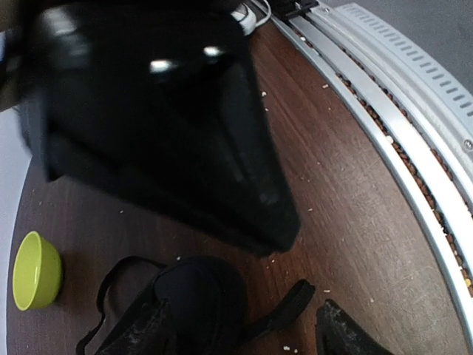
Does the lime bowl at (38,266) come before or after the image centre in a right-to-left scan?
after
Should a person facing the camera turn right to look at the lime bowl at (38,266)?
yes
